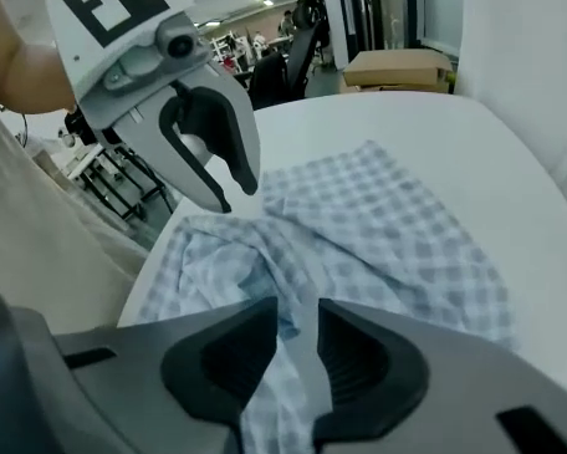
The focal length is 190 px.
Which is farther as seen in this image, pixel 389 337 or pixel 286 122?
pixel 286 122

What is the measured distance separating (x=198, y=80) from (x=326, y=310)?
0.176 metres

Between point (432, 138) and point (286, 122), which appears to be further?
point (286, 122)

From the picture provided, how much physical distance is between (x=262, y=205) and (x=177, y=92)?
148mm

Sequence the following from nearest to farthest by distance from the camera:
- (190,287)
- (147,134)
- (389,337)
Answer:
(389,337), (147,134), (190,287)

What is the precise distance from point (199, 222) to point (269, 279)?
0.125 m

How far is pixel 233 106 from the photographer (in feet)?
0.417

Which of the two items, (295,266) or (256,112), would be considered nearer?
(295,266)

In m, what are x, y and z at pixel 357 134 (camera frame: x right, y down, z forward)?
(0.117, -0.146, 0.264)

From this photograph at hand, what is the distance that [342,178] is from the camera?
217mm

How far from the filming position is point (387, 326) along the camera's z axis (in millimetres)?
71

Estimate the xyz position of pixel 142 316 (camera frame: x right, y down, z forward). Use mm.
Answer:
(-163, 106, 184)

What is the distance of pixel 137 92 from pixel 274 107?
15.91 inches

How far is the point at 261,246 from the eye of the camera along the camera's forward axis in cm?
18.4

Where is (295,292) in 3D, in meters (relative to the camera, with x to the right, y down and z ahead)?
(0.009, 0.056, 0.155)

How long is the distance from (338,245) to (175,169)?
0.475 feet

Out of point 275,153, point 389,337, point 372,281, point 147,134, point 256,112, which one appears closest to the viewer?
point 389,337

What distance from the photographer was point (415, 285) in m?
0.129

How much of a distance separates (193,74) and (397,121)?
0.315 m

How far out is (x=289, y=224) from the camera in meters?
0.200

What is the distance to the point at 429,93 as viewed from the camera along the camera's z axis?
0.299 metres

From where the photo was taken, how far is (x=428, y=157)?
7.84 inches

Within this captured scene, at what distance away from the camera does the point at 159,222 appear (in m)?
1.669
